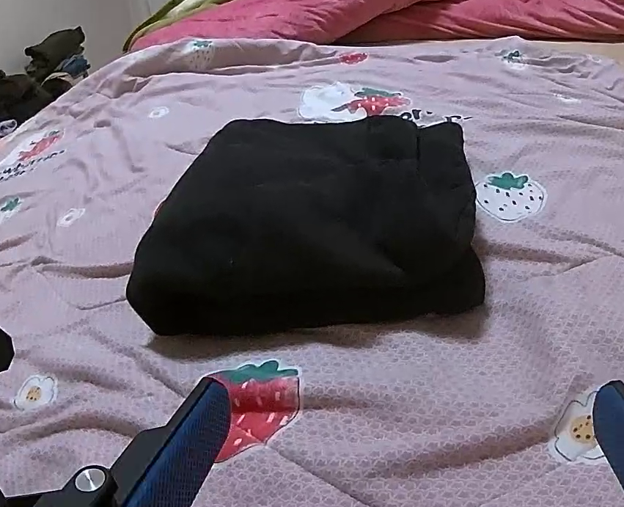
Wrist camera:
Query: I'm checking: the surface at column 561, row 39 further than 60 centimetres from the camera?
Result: Yes.
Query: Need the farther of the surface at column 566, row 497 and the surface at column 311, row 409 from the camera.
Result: The surface at column 311, row 409.
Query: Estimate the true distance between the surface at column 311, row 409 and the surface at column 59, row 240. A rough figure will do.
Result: 34 centimetres.
